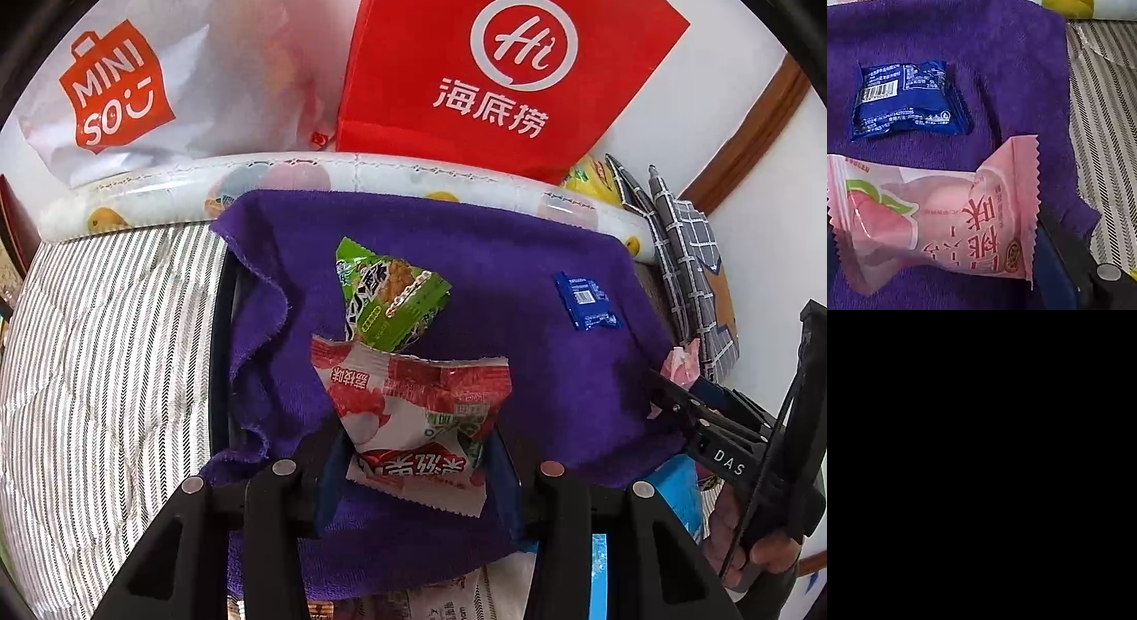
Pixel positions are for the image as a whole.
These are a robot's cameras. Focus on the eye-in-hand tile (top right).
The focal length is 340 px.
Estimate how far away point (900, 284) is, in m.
0.139
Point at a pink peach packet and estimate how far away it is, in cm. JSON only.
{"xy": [939, 221], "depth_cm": 9.4}
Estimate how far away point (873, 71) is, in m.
0.200
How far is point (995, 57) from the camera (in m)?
0.188
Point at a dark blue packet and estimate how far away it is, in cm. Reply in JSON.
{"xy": [909, 100], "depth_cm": 17.7}
